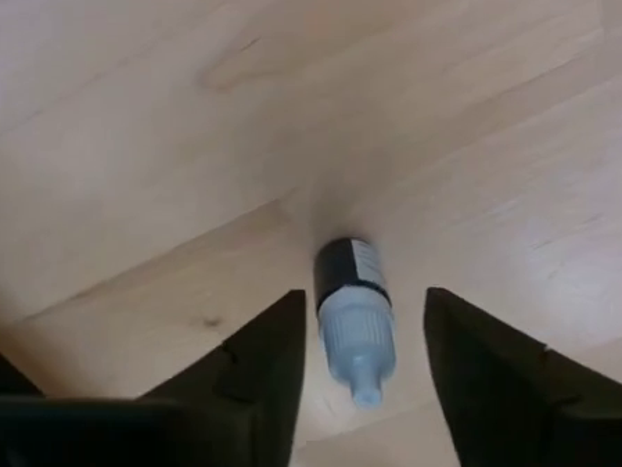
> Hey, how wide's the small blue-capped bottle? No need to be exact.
The small blue-capped bottle: about 18mm.
